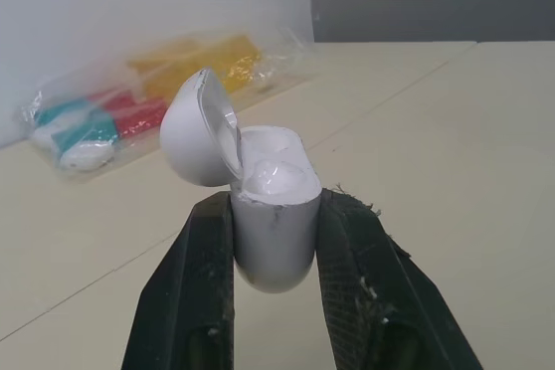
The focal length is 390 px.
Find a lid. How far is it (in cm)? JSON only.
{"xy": [200, 138], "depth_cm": 7.8}
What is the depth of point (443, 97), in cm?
40.4
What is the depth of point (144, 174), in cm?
37.8
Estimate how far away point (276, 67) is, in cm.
53.9
